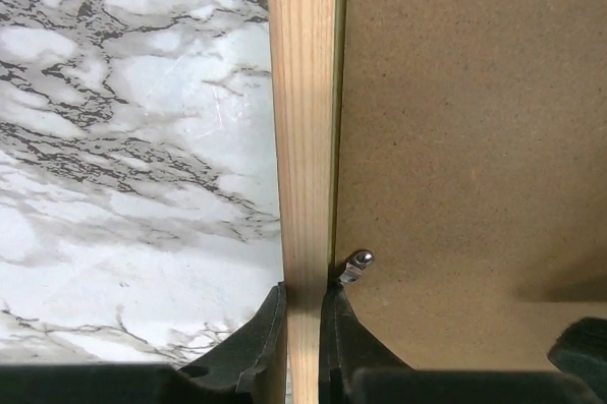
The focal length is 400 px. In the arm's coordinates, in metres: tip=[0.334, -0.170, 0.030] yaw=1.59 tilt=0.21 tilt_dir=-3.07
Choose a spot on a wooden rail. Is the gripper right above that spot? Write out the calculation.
Wooden rail: pixel (302, 152)
Going straight down, the gripper lands at: (311, 298)
Error right in the image ≈ 0.000 m
Error up in the image ≈ 0.059 m
Image right, in the arm's axes = (cos(yaw), sin(yaw)) = (cos(1.59), sin(1.59)) = (-0.019, 1.000)
Image up, in the arm's axes = (-sin(yaw), cos(yaw)) = (-1.000, -0.019)
Move = error right * image right + error up * image up = 0.000 * (-0.019, 1.000) + 0.059 * (-1.000, -0.019) = (-0.059, -0.001) m
Target = tip + move = (0.334, -0.170) + (-0.059, -0.001) = (0.275, -0.171) m
Distance to move = sqrt((-0.059)^2 + (-0.001)^2) = 0.059 m
Lined up (within 0.02 m)? 0.059 >= 0.02, so no
